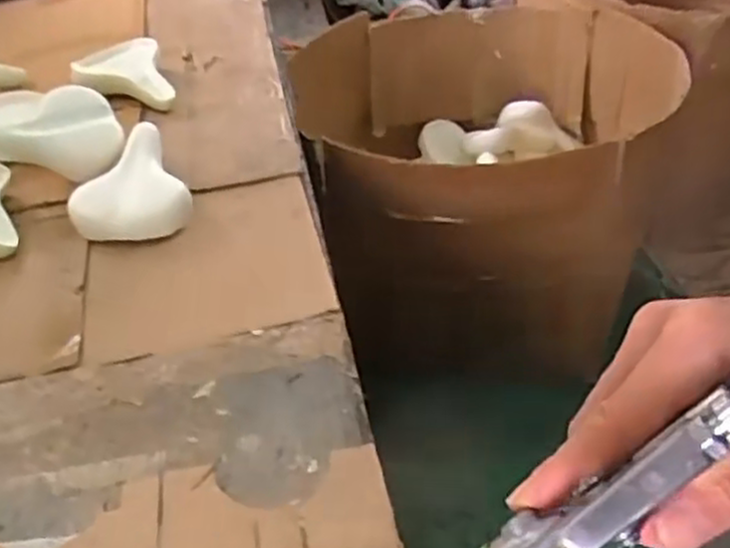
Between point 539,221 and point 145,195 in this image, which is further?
point 539,221

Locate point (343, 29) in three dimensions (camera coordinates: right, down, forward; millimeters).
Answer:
(-61, -659, 2004)

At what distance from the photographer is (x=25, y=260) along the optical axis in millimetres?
1173

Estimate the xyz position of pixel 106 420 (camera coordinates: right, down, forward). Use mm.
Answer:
(-322, 182, 912)

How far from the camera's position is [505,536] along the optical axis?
0.276 m

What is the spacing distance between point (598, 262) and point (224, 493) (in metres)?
1.121

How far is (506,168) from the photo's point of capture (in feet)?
4.641

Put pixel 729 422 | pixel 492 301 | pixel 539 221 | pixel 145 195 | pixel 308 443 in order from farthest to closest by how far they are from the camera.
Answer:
pixel 492 301
pixel 539 221
pixel 145 195
pixel 308 443
pixel 729 422

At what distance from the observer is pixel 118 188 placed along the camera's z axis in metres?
1.191

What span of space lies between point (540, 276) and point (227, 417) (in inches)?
37.26

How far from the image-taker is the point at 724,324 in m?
0.259

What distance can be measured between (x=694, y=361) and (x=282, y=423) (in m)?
0.669

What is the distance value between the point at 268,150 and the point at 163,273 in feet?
1.087

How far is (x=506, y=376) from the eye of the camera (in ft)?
6.009

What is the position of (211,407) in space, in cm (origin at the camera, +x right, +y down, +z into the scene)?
(-18.9, 16.3, 91.1)

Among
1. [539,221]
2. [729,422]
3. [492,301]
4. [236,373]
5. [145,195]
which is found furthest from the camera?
[492,301]

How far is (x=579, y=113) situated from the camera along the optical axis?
213.7cm

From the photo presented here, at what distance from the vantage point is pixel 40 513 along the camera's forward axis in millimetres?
795

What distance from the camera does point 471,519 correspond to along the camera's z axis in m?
1.640

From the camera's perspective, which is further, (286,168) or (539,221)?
(539,221)

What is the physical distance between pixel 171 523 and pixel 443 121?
1722 millimetres

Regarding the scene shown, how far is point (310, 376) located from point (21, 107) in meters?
0.840
